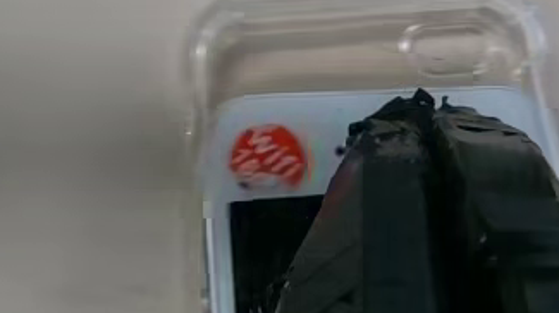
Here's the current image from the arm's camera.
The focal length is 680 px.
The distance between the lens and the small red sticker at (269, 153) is 4 inches.
